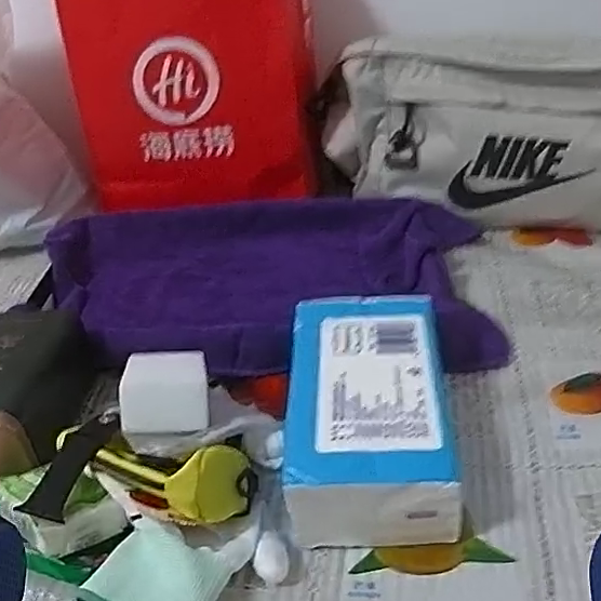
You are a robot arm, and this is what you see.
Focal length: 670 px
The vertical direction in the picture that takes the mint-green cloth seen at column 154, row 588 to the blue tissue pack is up.
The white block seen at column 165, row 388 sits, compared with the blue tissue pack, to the left in the photo.
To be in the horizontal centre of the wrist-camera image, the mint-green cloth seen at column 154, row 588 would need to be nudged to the right.
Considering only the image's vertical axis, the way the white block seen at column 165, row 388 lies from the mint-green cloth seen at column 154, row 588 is up.
